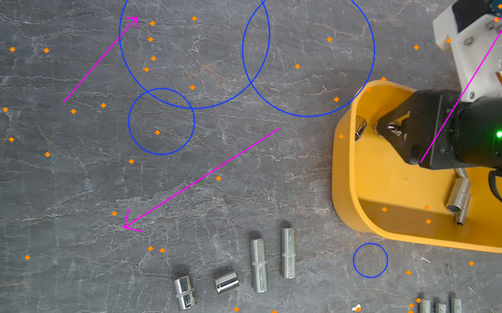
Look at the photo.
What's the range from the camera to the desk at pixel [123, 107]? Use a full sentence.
The estimated depth of the desk at pixel [123, 107] from the camera is 28.6 cm.
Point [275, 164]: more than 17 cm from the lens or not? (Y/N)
Y.
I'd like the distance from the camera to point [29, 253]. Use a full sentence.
Point [29, 253] sits 23.7 cm from the camera.
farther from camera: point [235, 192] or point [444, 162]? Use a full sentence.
Seen from the camera, of point [235, 192] and point [444, 162] the further one is point [235, 192].
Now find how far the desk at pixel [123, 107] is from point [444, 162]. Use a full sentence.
The actual distance between point [444, 162] and the desk at pixel [123, 107] is close to 31.4 cm.
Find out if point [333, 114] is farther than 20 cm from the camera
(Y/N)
Y.
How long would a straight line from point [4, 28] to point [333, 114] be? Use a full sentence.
Measured point to point, point [4, 28] and point [333, 114] are 34.2 cm apart.
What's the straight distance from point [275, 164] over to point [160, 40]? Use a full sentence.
The direct distance between point [275, 164] and point [160, 40] works out to 18.0 cm.
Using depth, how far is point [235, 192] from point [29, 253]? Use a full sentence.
The distance separating point [235, 192] and point [29, 253] is roughly 17.5 cm.
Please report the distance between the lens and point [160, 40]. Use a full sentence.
Seen from the camera, point [160, 40] lies at a depth of 31.5 cm.
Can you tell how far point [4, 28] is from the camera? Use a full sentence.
The range from the camera to point [4, 28] is 28.8 cm.
